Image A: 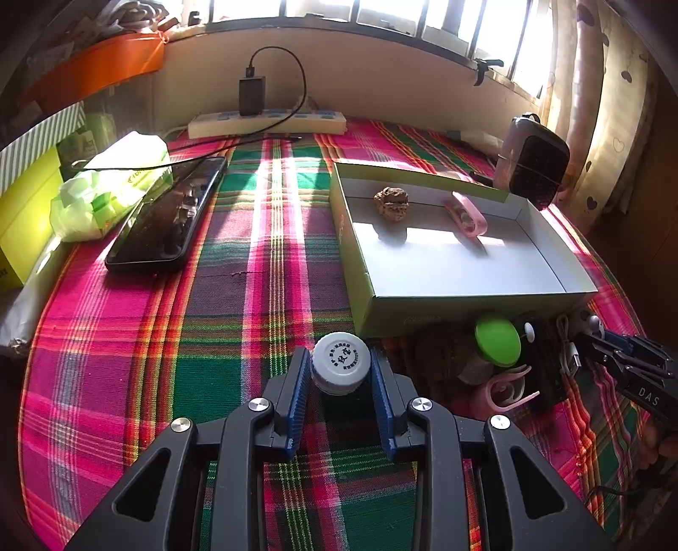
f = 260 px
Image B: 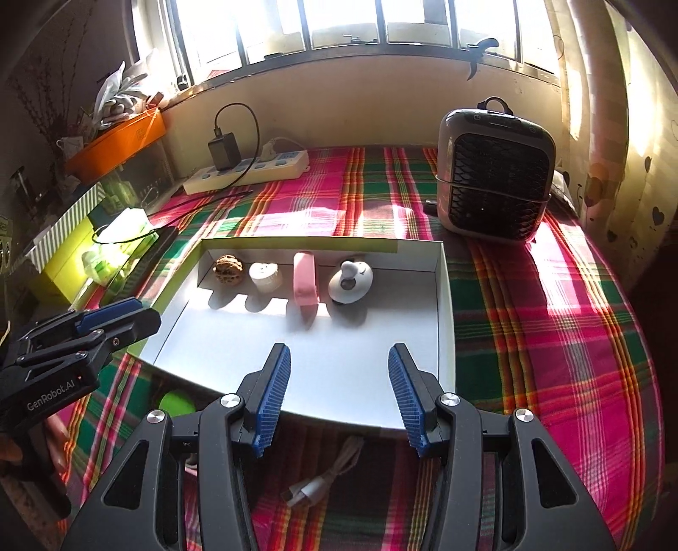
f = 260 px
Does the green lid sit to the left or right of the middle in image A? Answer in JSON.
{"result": "right"}
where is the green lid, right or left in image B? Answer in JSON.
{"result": "left"}
